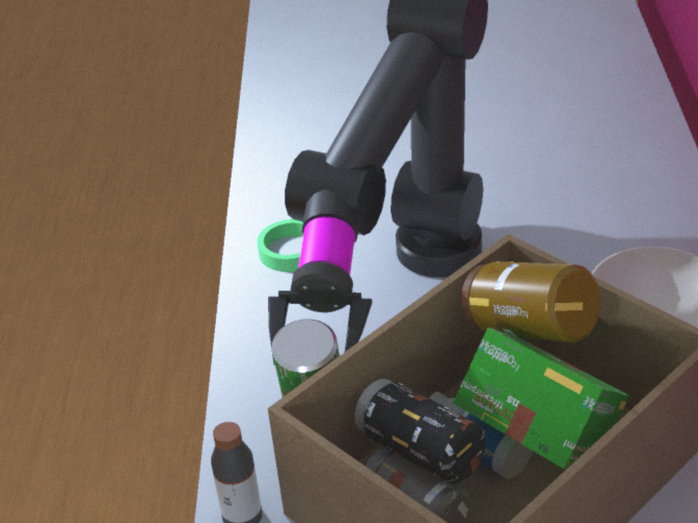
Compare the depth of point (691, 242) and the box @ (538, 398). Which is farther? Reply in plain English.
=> Point (691, 242) is more distant.
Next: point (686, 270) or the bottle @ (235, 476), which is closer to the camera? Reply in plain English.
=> Closer: the bottle @ (235, 476)
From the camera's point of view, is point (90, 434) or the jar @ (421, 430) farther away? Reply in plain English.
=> Point (90, 434) is further.
